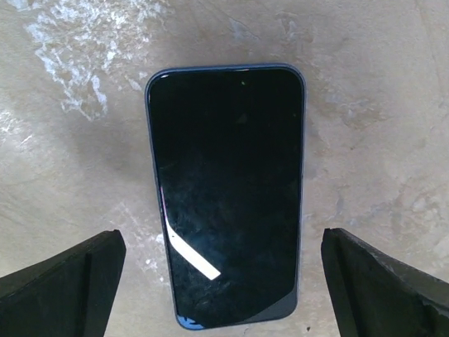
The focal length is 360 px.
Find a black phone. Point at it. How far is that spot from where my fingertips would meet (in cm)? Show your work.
Where the fingertips would meet: at (224, 236), depth: about 14.8 cm
Black phone: at (226, 111), depth: about 16.0 cm
Forward = object depth - fingertip depth = 16.0 - 14.8 = 1.2 cm
Right of the fingertips: about 0.0 cm
Down from the fingertips: about -5.4 cm
Total distance = sqrt(forward^2 + right^2 + down^2) = sqrt(1.2^2 + 0.0^2 + (-5.4)^2) = 5.5 cm
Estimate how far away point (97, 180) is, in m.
0.17
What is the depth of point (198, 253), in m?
0.19
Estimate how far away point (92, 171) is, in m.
0.17
